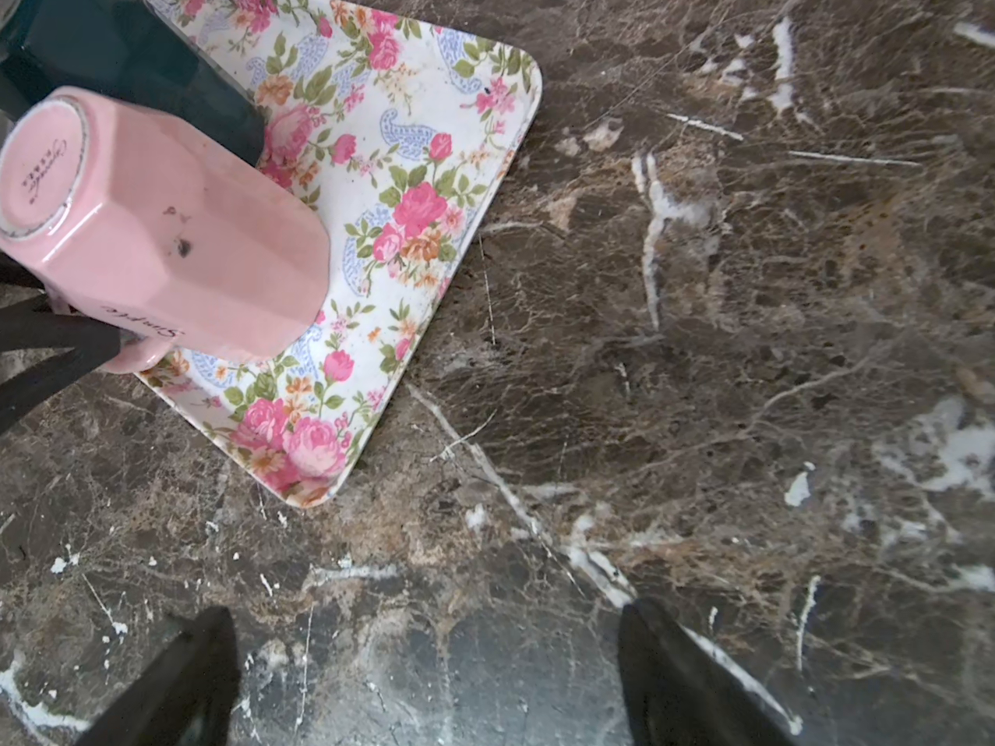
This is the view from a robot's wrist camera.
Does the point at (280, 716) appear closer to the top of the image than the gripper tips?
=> no
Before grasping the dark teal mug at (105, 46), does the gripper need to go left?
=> yes
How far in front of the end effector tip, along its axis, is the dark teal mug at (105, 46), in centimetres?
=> about 18.1 centimetres
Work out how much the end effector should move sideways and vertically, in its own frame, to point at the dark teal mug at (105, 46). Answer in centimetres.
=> 13.1 centimetres to the left and 8.9 centimetres up
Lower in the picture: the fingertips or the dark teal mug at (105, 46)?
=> the fingertips
